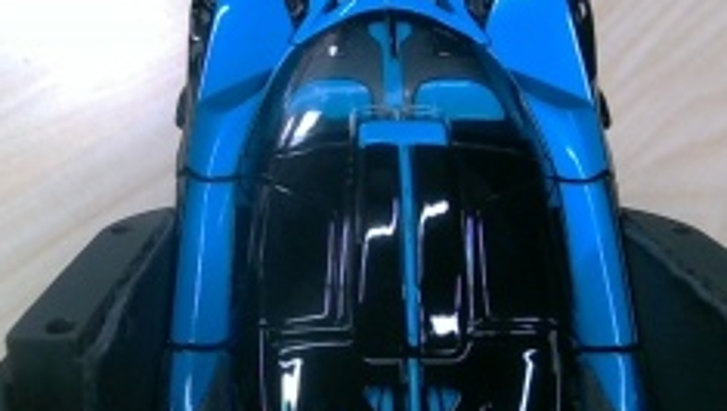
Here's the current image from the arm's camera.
Input: Quick one: how much further out is the spot at [44, 1] than the spot at [279, 168]? In centimeters, please. Digits only.
Output: 18.9
Input: Distance of the spot at [150, 44] from the lens? In centimeters, please. Digits only.
Output: 26.3
Input: Estimate the distance between the camera and the spot at [539, 38]. In centimeters, please. Digits only.
Output: 10.0
Input: For this image, is the spot at [447, 177] less than 4.9 centimetres away from the camera?
Output: No.
Input: Is the spot at [487, 134] more than 11 centimetres from where the picture was taken?
Output: No.
Input: Estimate how far from the lens the spot at [481, 91] is. In centimeters, please. Digits only.
Output: 9.3
Input: Distance from the spot at [539, 38] to the spot at [481, 91]? In centimeters, please. Digits only.
Output: 1.5
Input: Quick check: how far is the spot at [44, 1] from the spot at [447, 177]? In centimeters, please. Digits only.
Output: 25.3
